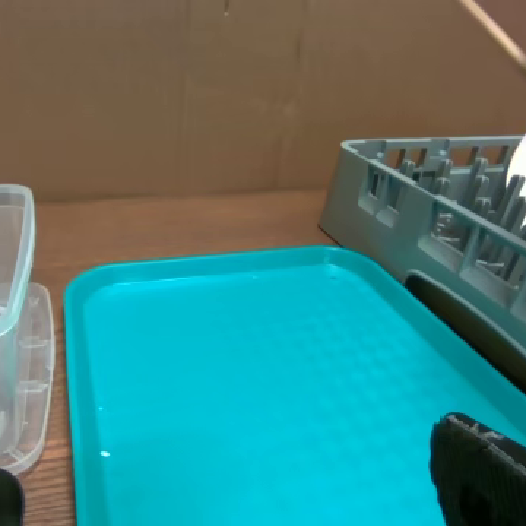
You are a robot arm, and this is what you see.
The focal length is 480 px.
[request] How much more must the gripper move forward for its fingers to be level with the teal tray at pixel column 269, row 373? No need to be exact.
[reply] The fingertips would come level with the teal tray at pixel column 269, row 373 after a forward move of 21 cm.
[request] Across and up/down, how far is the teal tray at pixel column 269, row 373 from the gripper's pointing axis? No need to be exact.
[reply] To line the gripper up with the teal tray at pixel column 269, row 373 in its own frame, it should move 5 cm to the right and 15 cm down.
